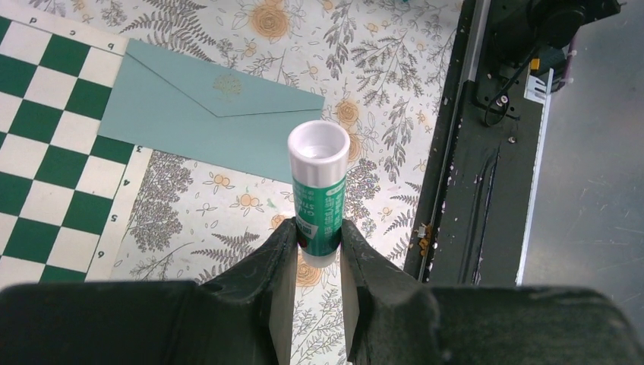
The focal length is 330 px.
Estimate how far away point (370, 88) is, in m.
0.402
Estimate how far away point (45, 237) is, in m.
0.311
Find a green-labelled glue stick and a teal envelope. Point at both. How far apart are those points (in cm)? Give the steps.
Green-labelled glue stick: at (318, 138), depth ≈ 10.5 cm
Teal envelope: at (193, 109), depth ≈ 35.3 cm
Offset in the image plane ≈ 15.5 cm
Depth offset = 35.3 − 10.5 = 24.8 cm
Distance = √(offset in the image plane² + depth offset²) = √(15.5² + 24.8²) = 29.2 cm
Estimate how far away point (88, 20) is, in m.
0.342
